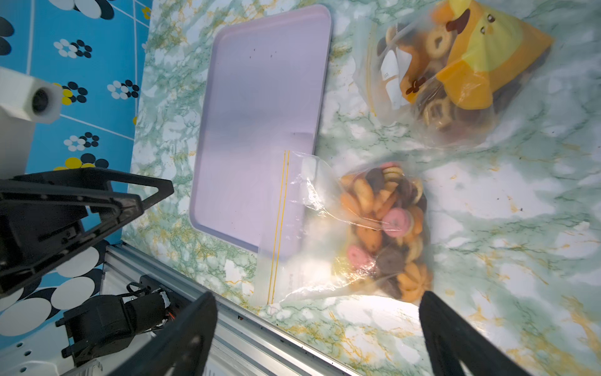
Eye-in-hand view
Gripper-to-lilac tray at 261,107 alignment offset, please. 3.6 in to the left, 1.4 in up
How far is the ziploc bag at 345,231 displaced sideways from the gripper fingers? 1.7 in to the right
How far does the hand need to go straight ahead to be even with the lilac tray? 12.8 in
Give the along-axis distance from the fingertip plane to the ziploc bag at 345,231. 6.6 in
